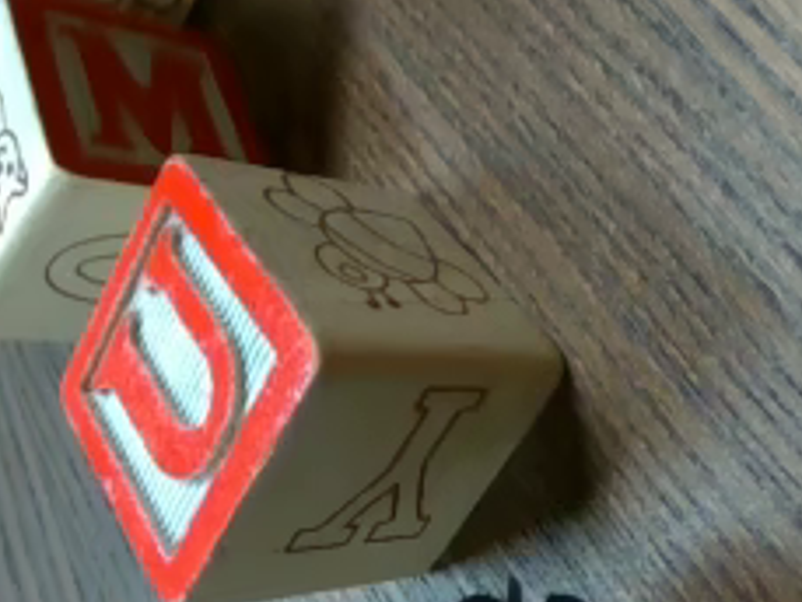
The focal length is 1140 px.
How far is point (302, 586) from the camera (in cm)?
10.4
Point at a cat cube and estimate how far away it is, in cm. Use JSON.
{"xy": [313, 372], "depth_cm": 8.7}
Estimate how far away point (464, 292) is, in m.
0.109
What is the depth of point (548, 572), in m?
0.108
